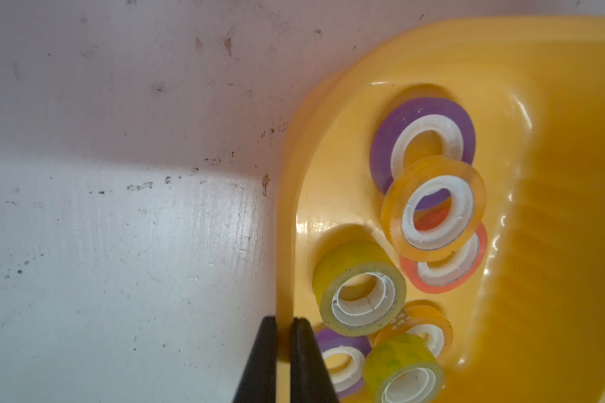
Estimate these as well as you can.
- Up/down (gripper camera) from the gripper axis to the purple roll at 335,344: down
- fingertips to the yellow tape roll at 357,316: 8 cm
- the purple roll at 335,344 lateral side vs the fingertips: right
- sensor-to-purple roll at 335,344 distance: 17 cm
